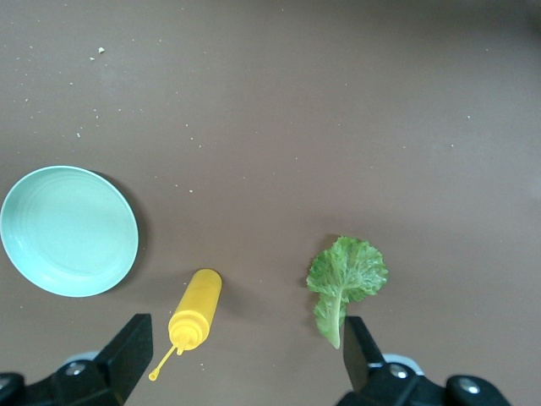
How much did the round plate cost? Can't tell from the photo
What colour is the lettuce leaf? The lettuce leaf is green.
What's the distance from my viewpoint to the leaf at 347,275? That's 50.0 cm.
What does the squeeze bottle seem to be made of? Plastic
